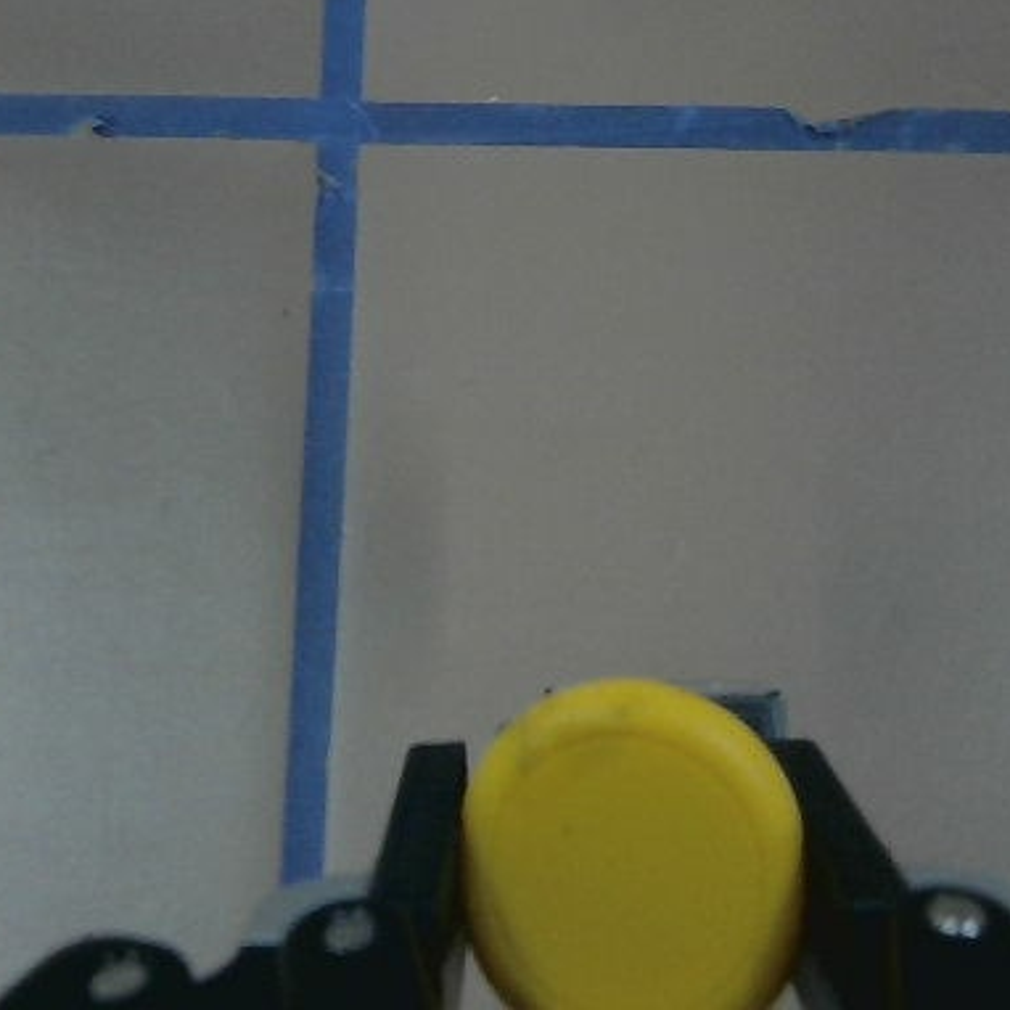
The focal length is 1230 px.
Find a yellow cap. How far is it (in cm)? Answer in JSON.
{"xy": [630, 818], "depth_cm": 13.3}
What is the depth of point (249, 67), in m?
0.290
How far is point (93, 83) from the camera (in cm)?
29.2
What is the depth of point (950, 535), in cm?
27.7
